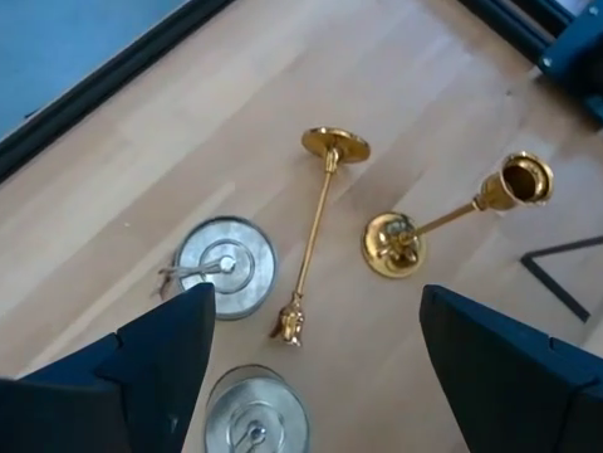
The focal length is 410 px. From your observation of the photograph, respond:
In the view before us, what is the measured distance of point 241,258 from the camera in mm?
305

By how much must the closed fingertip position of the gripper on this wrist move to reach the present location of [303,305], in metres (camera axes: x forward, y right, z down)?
(0.277, -0.003, 0.055)

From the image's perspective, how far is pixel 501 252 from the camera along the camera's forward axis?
1.439 feet

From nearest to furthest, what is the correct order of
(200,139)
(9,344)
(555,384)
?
(555,384) → (9,344) → (200,139)

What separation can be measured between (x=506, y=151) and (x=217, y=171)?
0.324 m

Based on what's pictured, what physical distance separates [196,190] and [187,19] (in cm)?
19.2

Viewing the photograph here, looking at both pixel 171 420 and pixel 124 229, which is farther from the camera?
pixel 124 229

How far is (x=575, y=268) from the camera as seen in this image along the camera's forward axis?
449 mm

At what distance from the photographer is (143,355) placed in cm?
6.5

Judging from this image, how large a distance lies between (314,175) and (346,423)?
23.9 cm

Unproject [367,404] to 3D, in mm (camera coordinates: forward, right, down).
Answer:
(374, 60, 163)

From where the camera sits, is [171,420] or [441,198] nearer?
[171,420]

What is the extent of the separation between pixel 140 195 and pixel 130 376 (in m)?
0.356

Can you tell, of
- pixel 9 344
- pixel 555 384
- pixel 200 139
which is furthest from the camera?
pixel 200 139

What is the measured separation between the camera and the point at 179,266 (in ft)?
0.955

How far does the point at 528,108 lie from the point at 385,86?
0.176 m

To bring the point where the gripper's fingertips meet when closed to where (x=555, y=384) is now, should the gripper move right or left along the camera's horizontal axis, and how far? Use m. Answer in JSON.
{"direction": "right", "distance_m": 0.034}

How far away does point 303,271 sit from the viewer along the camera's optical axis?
1.252ft

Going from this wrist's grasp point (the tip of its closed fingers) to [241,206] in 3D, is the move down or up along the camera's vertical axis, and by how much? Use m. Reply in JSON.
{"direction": "up", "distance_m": 0.039}

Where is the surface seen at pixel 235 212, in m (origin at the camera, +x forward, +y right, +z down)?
(0.399, -0.066, -0.014)

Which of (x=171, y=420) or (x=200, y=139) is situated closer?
(x=171, y=420)

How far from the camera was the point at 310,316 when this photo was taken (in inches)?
15.17

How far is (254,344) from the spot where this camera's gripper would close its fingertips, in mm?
279

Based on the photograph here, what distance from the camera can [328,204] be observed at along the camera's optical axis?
1.372 ft

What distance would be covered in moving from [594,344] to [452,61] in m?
0.351

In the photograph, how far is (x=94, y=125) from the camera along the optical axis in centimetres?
39.5

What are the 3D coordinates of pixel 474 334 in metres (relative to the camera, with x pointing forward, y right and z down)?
(0.083, 0.034, 0.022)
